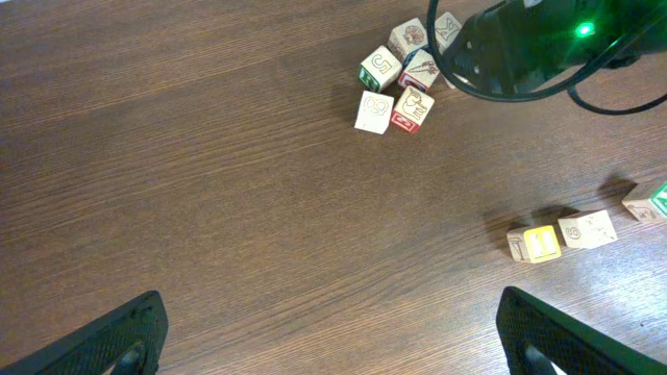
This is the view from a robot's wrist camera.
If the photo is revealed on screen with an upward wipe, which of the green-N block at pixel [367, 78] or the yellow-faced block at pixel [534, 241] shows up first?
the yellow-faced block
Turning the picture 90 degrees anticlockwise into portrait, which half would hold the yellow-faced block at pixel [534, 241], the top or bottom?
top
For a person standing opposite the camera and facing it, which side of the yellow-faced block at pixel [534, 241] is the green-N block at pixel [367, 78] on from their point of view, left or right?
right
